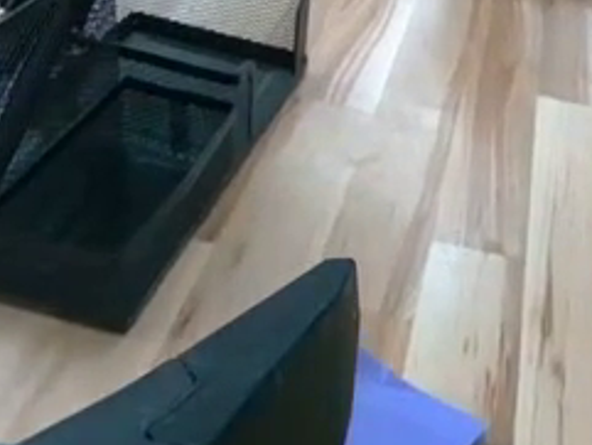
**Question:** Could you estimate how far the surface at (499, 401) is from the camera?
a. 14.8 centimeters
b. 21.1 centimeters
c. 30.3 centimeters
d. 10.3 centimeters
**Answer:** c

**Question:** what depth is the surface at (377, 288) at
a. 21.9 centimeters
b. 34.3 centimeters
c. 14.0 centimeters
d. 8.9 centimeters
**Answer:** b

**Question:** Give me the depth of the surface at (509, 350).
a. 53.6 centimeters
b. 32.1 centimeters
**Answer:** b

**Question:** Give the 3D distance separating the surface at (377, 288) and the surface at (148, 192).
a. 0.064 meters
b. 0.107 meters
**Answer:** b

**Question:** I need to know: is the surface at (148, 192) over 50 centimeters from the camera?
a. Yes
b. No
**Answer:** b

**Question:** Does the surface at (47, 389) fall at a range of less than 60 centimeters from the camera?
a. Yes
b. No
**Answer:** a

